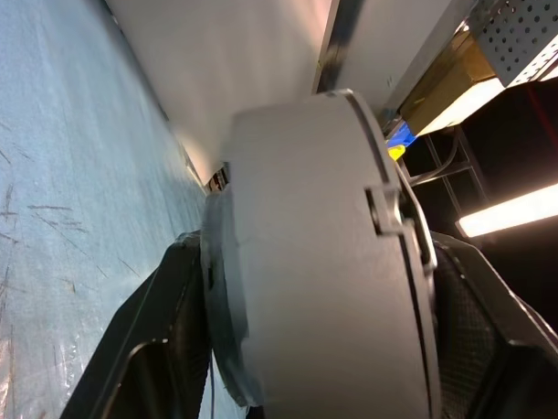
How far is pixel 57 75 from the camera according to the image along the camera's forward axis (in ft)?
0.889

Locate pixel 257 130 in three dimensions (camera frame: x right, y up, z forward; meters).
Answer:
(-0.005, 0.017, 0.078)

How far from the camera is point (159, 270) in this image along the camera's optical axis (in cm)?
7.3

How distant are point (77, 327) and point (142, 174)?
0.278 meters

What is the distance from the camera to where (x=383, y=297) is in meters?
0.063

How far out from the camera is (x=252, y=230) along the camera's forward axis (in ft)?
0.218

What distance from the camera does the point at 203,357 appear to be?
0.252ft

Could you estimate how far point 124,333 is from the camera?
0.063 meters

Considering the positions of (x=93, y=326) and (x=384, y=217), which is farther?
(x=93, y=326)

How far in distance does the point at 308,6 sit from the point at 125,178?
62.3cm

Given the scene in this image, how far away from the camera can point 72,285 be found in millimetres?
200

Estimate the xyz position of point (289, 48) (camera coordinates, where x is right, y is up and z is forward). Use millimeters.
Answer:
(24, 384, 849)

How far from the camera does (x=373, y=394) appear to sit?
6.3cm

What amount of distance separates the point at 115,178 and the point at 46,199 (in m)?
0.135

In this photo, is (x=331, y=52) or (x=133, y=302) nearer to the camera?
(x=133, y=302)

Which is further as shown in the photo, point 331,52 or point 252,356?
point 331,52

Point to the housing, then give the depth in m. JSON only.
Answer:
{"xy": [306, 262], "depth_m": 0.065}

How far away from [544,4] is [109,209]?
462 millimetres
